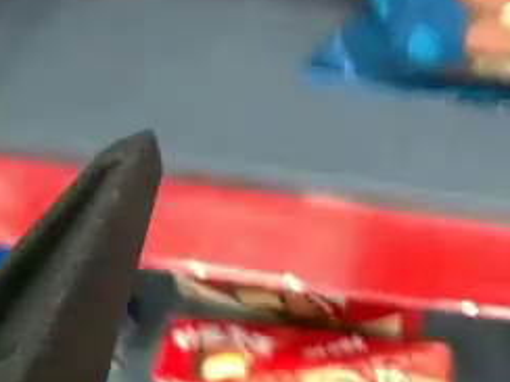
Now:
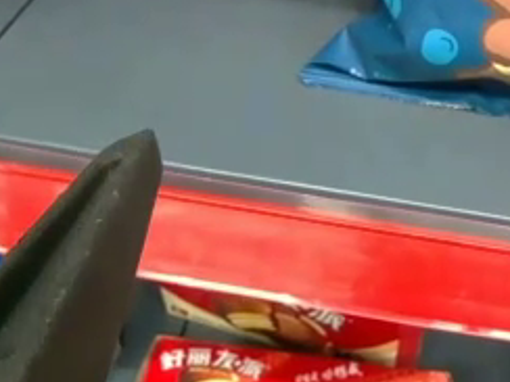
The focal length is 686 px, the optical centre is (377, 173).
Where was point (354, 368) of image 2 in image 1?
[358, 341]
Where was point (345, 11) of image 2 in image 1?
[341, 10]
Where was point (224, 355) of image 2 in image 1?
[235, 332]
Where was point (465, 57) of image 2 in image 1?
[447, 55]
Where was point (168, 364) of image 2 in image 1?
[182, 342]
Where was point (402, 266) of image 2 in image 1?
[394, 249]
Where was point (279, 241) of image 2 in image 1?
[281, 229]
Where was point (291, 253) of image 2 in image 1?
[293, 240]
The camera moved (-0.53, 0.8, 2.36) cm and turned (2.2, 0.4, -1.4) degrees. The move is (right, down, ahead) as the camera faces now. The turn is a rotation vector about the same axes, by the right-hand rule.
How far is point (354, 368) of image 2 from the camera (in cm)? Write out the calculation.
Same point in image 1: (358, 341)
Lens distortion: small
Corrected for the turn = (358, 341) rotated by (-2.2, -0.4, 1.4) degrees = (349, 369)
Shift in x = 349 - 354 = -5 px, too small to triangulate
Depth ≈ 56.8 cm
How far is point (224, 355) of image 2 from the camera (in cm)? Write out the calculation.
Same point in image 1: (235, 332)
Lens distortion: small
Corrected for the turn = (235, 332) rotated by (-2.2, -0.4, 1.4) degrees = (224, 357)
Shift in y = 357 - 355 = 2 px, too small to triangulate
Depth ≈ 56.5 cm
